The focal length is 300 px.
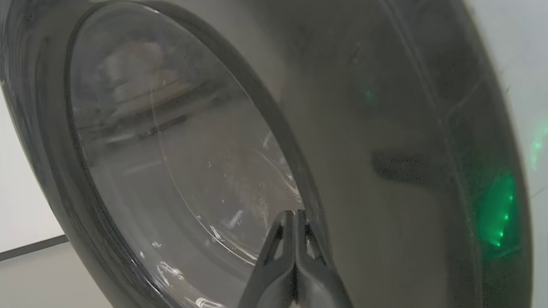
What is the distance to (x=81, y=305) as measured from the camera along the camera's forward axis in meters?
0.90

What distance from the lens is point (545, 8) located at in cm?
9.6

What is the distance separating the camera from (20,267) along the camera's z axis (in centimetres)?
121.7

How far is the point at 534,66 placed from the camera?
10.4 cm

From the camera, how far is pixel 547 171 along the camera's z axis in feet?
0.37

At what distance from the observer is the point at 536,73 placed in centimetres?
10.4

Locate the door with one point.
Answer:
(384, 134)

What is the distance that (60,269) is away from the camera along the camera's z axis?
1.13 meters
